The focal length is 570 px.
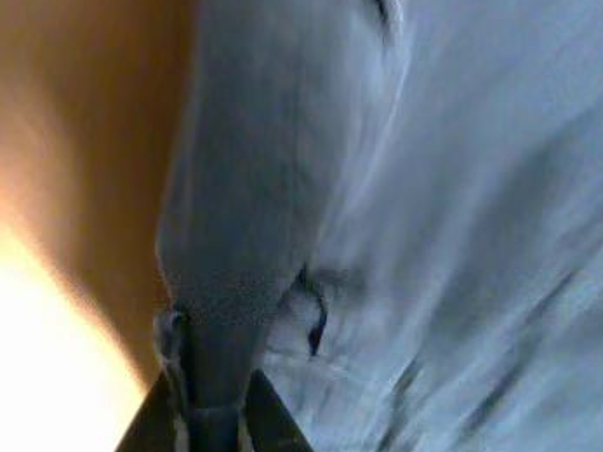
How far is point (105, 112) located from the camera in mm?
153

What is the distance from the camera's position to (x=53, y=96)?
0.470 ft

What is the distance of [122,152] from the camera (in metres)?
0.158

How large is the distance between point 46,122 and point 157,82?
0.114 ft

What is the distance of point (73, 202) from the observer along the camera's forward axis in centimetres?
15.2

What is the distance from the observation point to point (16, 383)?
152 mm

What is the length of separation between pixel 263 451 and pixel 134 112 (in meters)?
0.117

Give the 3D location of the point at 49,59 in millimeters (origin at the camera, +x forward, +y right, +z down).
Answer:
(141, -67, -44)

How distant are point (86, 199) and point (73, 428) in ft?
0.230

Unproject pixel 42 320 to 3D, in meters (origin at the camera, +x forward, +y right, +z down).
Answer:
(0.153, -0.074, 0.027)

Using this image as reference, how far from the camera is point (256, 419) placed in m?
0.075

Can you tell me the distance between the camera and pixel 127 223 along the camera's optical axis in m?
0.163

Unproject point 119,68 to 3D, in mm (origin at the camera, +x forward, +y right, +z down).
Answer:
(153, -52, -45)

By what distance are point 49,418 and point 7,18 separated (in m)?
0.113

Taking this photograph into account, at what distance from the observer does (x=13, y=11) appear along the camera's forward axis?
0.133 metres

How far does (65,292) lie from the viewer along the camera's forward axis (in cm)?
15.5
